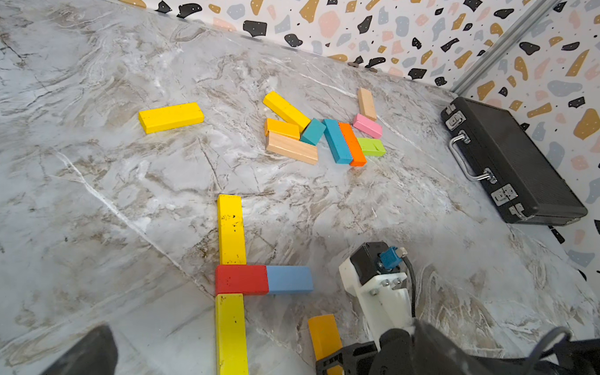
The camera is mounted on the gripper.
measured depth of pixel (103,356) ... 84mm
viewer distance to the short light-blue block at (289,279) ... 368mm
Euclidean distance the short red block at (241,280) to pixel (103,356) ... 261mm
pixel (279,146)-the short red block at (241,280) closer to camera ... the short red block at (241,280)
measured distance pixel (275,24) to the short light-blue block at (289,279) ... 545mm
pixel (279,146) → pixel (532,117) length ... 716mm
